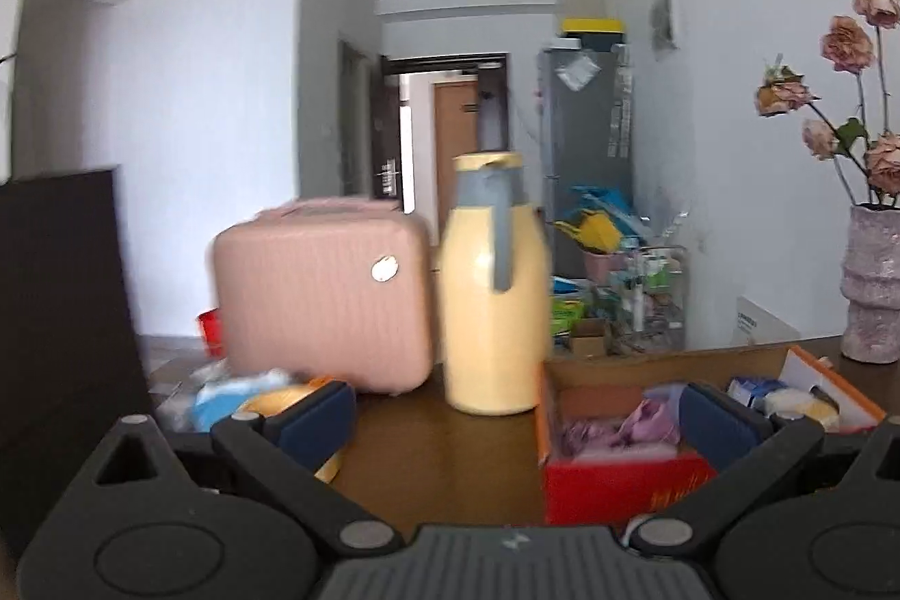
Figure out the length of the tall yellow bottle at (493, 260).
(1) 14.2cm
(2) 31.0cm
2
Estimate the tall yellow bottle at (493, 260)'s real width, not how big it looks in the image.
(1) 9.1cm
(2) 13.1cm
2
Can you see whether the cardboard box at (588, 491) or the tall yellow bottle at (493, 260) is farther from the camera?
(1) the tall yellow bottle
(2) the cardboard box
1
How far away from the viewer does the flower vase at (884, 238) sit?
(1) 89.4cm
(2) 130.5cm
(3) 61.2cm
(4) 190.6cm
3
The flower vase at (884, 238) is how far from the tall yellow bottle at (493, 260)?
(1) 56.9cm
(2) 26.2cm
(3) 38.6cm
1
